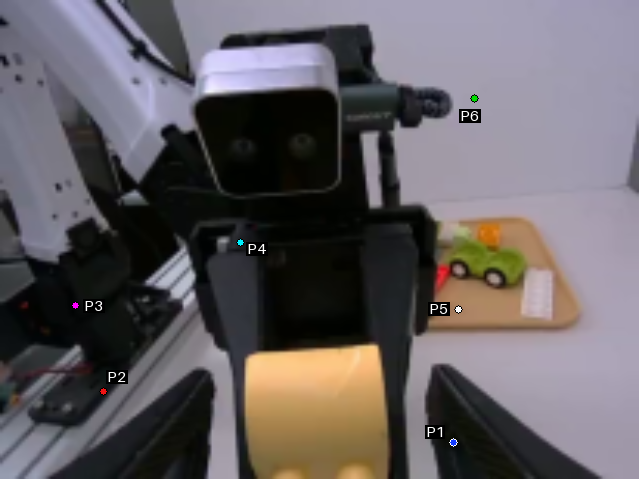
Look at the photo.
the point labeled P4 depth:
14.7 cm.
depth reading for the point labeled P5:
48.5 cm.
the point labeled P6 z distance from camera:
68.2 cm.
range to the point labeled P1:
8.1 cm.
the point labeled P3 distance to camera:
39.0 cm.
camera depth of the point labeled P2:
40.9 cm.
